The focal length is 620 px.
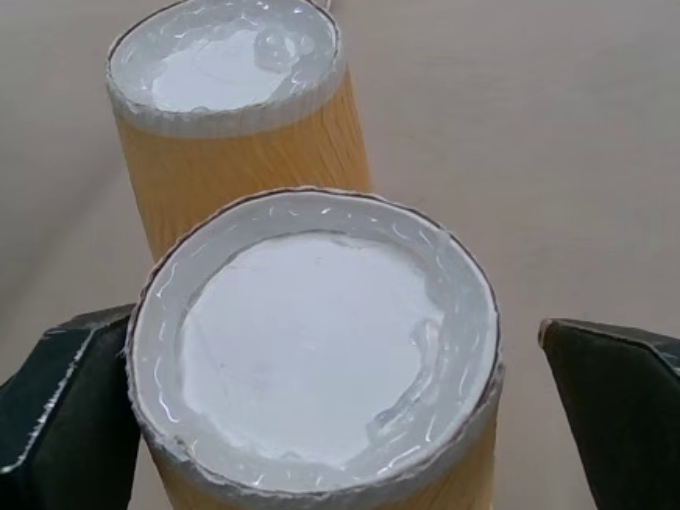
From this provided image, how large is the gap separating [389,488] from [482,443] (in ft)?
0.058

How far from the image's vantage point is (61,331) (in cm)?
7.7

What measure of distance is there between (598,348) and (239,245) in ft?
0.179

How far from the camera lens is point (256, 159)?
0.135 meters

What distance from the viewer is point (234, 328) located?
0.282 feet

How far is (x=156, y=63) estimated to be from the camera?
143 mm

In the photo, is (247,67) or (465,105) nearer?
(247,67)

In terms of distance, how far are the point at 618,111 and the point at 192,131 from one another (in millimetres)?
199

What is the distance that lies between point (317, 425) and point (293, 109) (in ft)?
0.258

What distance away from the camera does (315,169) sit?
14.7cm

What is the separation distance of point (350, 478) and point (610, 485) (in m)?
0.039

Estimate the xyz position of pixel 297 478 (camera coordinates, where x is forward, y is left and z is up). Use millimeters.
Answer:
(70, 5, -26)

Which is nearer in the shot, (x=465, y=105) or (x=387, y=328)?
(x=387, y=328)

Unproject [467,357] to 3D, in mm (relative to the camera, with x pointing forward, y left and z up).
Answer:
(80, -16, -13)

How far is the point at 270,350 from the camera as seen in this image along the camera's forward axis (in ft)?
0.276

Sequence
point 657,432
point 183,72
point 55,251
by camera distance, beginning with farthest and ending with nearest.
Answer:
point 55,251, point 183,72, point 657,432

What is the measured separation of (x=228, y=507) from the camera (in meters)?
0.071

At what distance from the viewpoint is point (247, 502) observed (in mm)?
69

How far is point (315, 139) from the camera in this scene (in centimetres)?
14.2

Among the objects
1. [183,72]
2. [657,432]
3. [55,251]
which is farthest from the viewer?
[55,251]

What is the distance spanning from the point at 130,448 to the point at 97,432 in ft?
0.045

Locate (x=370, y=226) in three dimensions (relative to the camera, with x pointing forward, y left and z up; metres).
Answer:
(0.098, -0.005, 0.004)

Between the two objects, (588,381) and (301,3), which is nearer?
(588,381)
